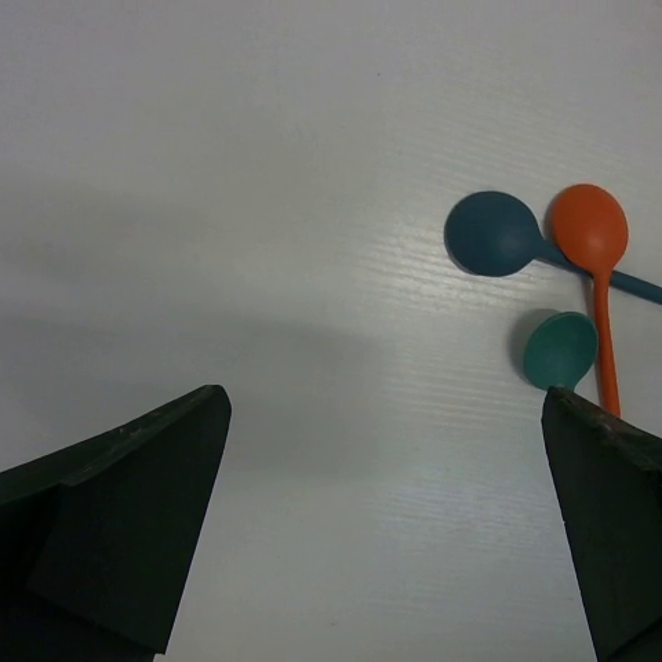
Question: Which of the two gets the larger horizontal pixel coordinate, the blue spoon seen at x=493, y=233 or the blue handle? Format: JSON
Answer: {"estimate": "the blue handle"}

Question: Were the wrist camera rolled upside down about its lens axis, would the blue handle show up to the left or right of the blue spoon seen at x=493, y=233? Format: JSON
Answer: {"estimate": "left"}

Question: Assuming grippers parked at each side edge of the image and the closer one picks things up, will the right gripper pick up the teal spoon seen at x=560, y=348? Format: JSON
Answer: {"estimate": "yes"}

